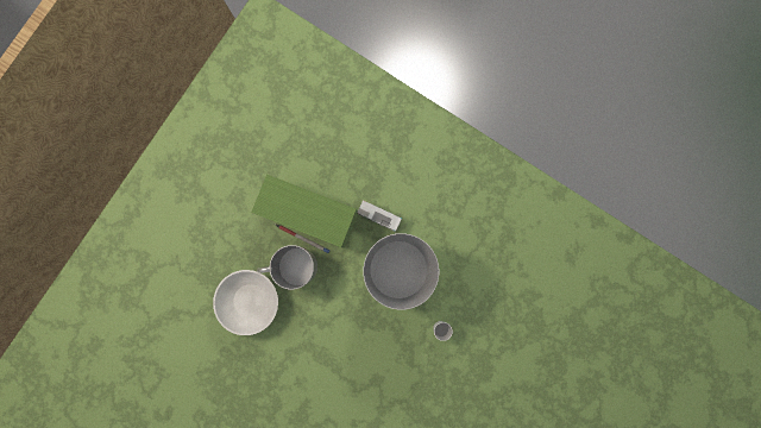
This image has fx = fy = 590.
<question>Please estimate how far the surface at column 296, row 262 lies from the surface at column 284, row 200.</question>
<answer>13.6 centimeters.</answer>
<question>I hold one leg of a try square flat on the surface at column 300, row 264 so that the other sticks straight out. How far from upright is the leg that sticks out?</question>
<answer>0°.</answer>
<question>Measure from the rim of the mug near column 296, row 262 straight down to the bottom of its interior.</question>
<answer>8.0 centimeters.</answer>
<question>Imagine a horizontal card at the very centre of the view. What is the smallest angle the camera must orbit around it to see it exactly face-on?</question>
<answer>4°.</answer>
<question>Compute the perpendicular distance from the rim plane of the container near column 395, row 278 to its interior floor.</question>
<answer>14.3 centimeters.</answer>
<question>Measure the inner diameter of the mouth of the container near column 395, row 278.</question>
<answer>12.1 centimeters.</answer>
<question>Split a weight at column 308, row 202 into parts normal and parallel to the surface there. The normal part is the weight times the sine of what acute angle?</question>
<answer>90°.</answer>
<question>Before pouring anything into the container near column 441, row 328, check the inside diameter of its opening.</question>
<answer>3.1 centimeters.</answer>
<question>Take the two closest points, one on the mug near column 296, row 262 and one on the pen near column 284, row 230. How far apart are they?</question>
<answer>1.1 centimeters.</answer>
